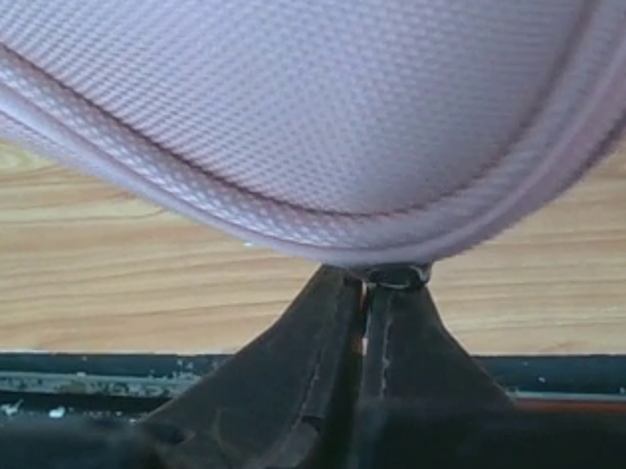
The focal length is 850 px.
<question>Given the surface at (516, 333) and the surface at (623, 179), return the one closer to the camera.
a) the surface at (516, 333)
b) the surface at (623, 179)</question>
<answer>b</answer>
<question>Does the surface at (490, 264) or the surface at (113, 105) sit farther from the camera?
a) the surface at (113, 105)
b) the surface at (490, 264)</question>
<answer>b</answer>
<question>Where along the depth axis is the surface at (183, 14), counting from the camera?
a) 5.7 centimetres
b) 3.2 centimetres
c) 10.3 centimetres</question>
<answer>c</answer>
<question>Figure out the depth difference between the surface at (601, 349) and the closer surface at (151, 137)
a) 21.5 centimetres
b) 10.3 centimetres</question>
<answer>b</answer>
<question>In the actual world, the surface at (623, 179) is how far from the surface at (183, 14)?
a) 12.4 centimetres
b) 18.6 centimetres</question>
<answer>a</answer>
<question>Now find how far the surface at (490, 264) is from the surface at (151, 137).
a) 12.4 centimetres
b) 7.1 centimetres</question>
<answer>a</answer>
